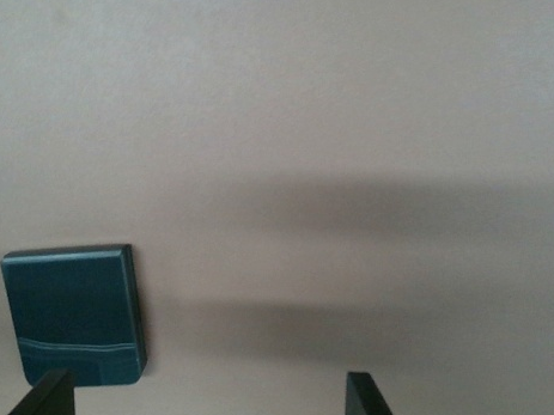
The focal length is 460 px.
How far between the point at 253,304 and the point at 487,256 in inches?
5.36

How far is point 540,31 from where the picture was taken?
246 millimetres

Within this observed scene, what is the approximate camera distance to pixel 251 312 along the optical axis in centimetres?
27.4

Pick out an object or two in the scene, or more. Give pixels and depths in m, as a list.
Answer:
- phone (74, 315): 0.257 m

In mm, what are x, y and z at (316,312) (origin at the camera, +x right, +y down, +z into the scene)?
(23, 62, 274)

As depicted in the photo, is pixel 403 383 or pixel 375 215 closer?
pixel 375 215

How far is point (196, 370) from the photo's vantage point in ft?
0.920

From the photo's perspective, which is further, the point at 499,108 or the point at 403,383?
the point at 403,383

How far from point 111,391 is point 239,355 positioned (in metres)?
0.086

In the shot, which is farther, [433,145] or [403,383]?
[403,383]

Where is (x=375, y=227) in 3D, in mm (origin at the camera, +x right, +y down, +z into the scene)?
(55, 12, 265)

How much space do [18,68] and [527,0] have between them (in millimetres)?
269

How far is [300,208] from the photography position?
0.262 meters

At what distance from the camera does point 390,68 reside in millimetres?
248

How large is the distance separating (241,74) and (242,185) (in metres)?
0.060

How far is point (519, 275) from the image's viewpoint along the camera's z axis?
0.271m

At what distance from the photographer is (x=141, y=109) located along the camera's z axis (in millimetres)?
250

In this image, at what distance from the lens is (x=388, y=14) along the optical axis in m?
0.243
